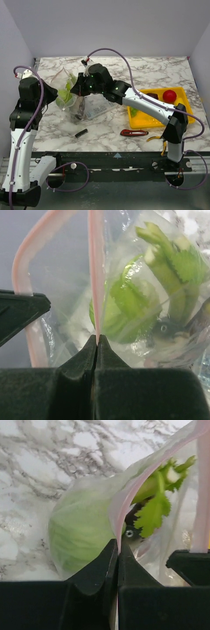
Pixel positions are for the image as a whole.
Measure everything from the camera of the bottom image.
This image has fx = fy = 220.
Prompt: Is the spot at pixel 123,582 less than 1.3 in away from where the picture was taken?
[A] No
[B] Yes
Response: [A]

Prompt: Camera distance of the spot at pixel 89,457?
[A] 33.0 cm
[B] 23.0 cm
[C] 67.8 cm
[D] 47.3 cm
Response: [D]

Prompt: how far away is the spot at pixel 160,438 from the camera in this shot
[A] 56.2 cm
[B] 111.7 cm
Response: [A]

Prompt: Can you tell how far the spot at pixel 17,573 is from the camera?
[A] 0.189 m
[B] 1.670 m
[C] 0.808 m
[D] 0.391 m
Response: [D]

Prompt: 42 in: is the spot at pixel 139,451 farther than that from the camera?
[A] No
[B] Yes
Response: [A]

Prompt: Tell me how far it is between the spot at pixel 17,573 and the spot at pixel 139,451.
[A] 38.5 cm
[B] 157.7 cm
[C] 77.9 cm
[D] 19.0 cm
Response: [A]

